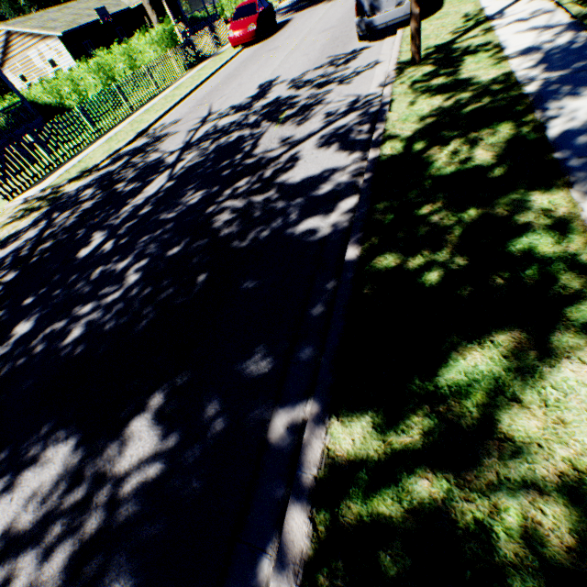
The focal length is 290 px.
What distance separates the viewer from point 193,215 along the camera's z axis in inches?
209

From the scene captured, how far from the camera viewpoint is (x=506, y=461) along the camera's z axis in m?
1.73

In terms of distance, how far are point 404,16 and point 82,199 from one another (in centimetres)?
1031

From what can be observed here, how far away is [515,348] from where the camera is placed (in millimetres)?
2107

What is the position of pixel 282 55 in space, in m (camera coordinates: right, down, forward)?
(-0.48, -9.90, 12.20)

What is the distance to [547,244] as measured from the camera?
8.41 ft

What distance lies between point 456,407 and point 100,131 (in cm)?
1663

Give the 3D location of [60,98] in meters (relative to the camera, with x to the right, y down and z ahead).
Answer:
(-16.65, -13.96, 21.02)

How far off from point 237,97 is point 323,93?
3.95 metres

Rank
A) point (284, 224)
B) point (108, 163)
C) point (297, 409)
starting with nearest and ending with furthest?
point (297, 409) < point (284, 224) < point (108, 163)

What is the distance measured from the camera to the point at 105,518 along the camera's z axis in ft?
7.70

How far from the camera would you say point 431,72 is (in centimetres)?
582

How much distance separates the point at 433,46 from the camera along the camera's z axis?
6793 millimetres

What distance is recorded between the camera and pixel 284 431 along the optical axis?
7.73ft

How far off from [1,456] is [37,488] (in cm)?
80

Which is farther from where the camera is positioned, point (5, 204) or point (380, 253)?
point (5, 204)

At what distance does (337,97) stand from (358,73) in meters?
1.41

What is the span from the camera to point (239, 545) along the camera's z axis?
6.45 ft

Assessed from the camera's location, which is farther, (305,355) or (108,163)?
(108,163)

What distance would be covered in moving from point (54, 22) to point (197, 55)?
1991 cm

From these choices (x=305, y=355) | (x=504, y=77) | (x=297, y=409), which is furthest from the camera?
(x=504, y=77)

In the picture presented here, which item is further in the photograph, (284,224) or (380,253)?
(284,224)

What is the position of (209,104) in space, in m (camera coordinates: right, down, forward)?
(-3.04, -6.86, 10.63)
